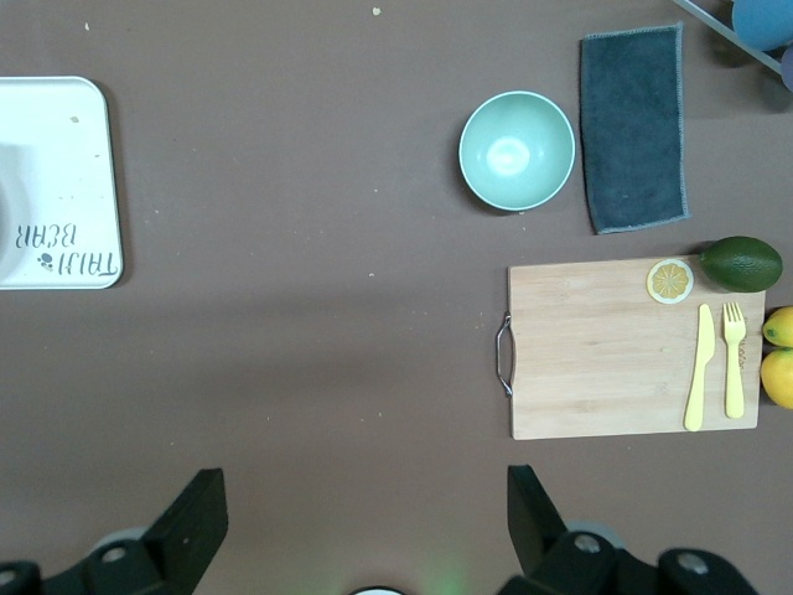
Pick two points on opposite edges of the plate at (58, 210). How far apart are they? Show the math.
Real size ~ 26.9 cm
Edge pixels: (61, 77), (61, 288)
Size in pixels = 288 - 77 = 211 px
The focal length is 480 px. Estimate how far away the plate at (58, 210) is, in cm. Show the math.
Depth = focal length * real size / size in pixels = 480 * 26.9 / 211 = 61.2 cm
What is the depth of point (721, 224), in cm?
61.2
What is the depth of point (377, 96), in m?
0.59
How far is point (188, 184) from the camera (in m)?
0.62
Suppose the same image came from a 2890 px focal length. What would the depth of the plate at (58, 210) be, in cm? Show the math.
Depth = focal length * real size / size in pixels = 2890 * 26.9 / 211 = 368.4 cm
